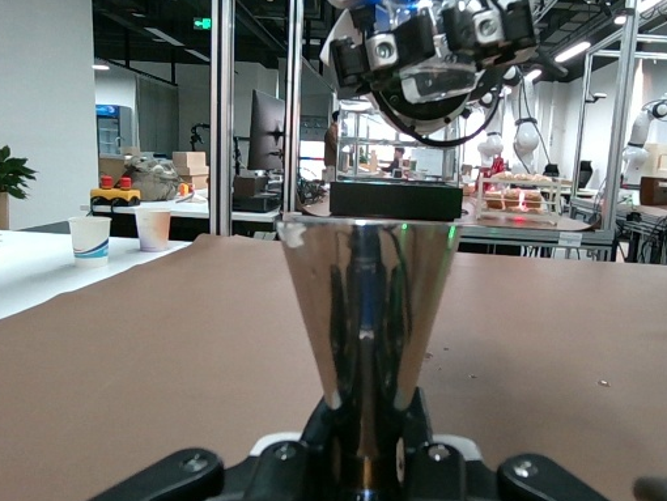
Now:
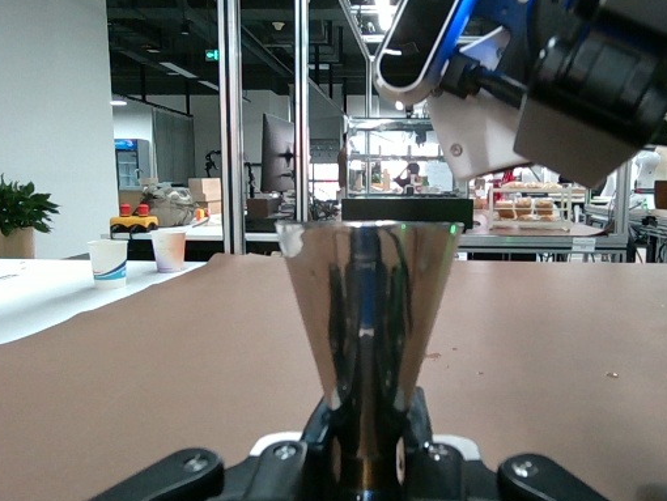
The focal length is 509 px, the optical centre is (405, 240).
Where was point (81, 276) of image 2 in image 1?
[61, 252]
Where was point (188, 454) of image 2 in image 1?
on the gripper
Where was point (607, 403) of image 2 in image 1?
[600, 414]
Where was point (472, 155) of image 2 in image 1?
moved
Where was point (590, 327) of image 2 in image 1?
[580, 330]
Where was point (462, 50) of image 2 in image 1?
moved
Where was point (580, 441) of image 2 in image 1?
[574, 454]
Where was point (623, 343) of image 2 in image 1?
[613, 348]
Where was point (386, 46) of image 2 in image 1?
moved
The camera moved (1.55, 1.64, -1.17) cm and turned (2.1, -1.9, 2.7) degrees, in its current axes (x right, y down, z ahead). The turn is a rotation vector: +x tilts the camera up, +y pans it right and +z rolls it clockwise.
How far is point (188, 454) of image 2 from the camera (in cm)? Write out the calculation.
Match in image 1: it moves with the camera, so can't triangulate
Depth ≈ 11.3 cm
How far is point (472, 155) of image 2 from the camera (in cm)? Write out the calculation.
Match in image 1: it moved, so can't triangulate
Depth ≈ 23.5 cm
